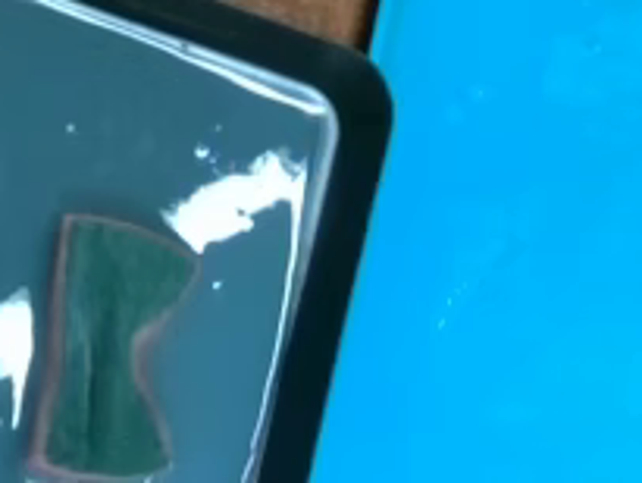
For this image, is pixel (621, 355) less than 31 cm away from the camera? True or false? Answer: False.
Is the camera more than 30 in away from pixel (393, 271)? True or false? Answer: False.
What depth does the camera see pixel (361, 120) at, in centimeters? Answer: 41.2
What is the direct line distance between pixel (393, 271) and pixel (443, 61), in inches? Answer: 3.7
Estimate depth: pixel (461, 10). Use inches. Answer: 18.0
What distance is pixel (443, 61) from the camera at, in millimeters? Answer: 450
